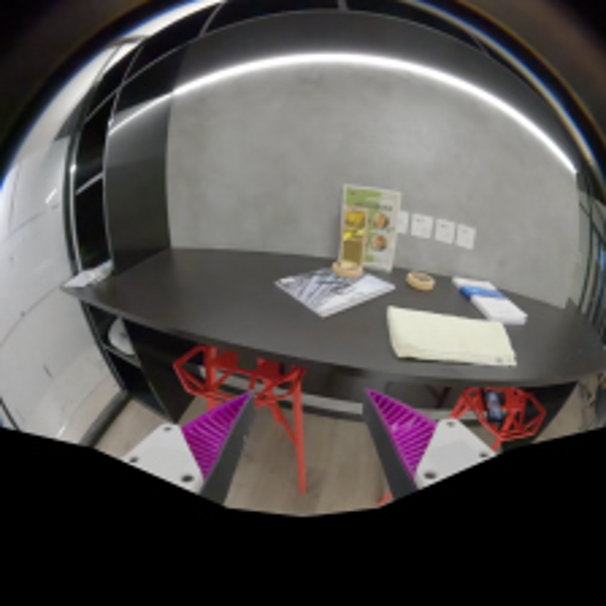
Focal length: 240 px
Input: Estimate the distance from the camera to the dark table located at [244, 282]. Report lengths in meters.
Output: ~0.735 m.
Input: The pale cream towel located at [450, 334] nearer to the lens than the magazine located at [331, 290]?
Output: Yep.
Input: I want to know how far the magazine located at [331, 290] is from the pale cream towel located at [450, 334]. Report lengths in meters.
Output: ~0.352 m.
